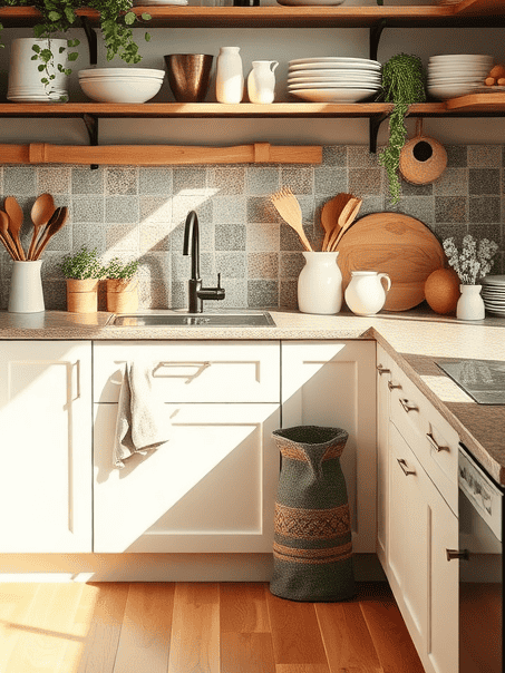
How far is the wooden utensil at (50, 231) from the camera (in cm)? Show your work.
Edges: (66, 207), (32, 259)
Real size ≈ 22.5 cm
Size in pixels = √((66 - 32)² + (259 - 207)²) = 62 px
Focal length ≈ 1000 px
Depth = focal length · real size / size in pixels = 1000 · 22.5 / 62 = 362.9 cm
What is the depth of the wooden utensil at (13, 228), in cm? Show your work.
Edges: (11, 196), (22, 260)
Real size ≈ 24.0 cm
Size in pixels = √((22 - 11)² + (260 - 196)²) = 65 px
Depth = focal length · real size / size in pixels = 1000 · 24.0 / 65 = 369.2 cm
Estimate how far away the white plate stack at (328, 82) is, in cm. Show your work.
Edges: (287, 78), (381, 81)
Real size ≈ 32.0 cm
Size in pixels = √((381 - 287)² + (81 - 78)²) = 94 px
Depth = focal length · real size / size in pixels = 1000 · 32.0 / 94 = 340.4 cm
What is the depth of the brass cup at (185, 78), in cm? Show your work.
Edges: (163, 57), (213, 57)
Real size ≈ 17.4 cm
Size in pixels = 213 - 163 = 50 px
Depth = focal length · real size / size in pixels = 1000 · 17.4 / 50 = 348.0 cm
